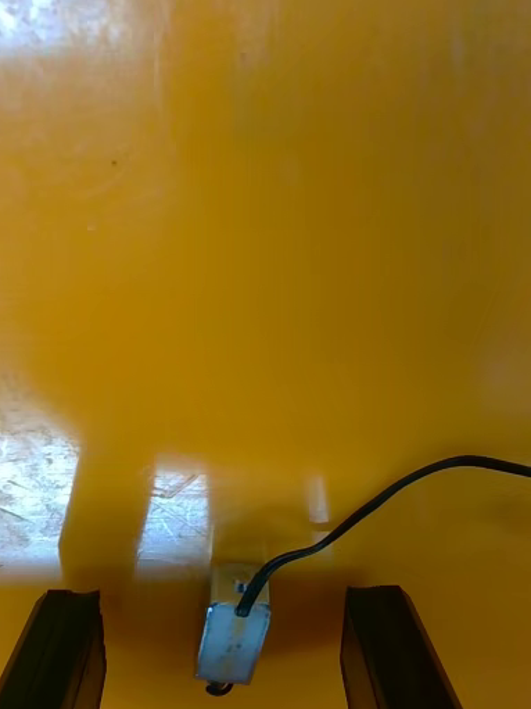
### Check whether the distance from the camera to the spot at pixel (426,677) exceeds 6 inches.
no

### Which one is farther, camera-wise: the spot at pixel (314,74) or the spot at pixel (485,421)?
the spot at pixel (485,421)

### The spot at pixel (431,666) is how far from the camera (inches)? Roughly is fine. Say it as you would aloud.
three inches

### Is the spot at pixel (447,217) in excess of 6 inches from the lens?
no

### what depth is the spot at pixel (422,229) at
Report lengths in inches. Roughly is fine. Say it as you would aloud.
three inches

